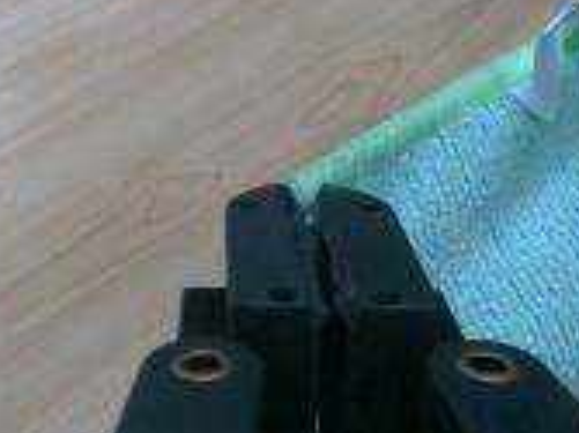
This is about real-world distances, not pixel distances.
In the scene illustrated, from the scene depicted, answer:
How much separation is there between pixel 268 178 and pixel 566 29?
0.12 metres

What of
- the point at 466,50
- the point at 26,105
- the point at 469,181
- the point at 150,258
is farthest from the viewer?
the point at 466,50

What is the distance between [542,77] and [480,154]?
0.03 meters

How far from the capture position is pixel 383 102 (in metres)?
0.28

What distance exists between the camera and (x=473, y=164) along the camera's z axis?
0.13 m

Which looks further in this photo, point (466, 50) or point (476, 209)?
point (466, 50)

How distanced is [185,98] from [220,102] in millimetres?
12

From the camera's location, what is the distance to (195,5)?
311 mm

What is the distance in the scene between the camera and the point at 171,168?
9.78 inches

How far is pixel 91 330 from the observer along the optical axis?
0.668 feet

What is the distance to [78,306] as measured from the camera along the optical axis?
0.682 feet

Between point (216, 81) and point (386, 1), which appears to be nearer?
point (216, 81)

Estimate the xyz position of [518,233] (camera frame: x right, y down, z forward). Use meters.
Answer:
(0.039, 0.003, 0.132)

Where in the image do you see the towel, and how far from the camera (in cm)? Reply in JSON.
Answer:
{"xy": [542, 195], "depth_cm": 14.1}

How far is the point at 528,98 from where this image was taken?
0.14 metres

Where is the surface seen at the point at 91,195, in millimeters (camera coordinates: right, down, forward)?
(-63, -6, 236)

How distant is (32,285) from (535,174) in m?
0.14

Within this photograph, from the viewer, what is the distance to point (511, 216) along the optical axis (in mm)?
133
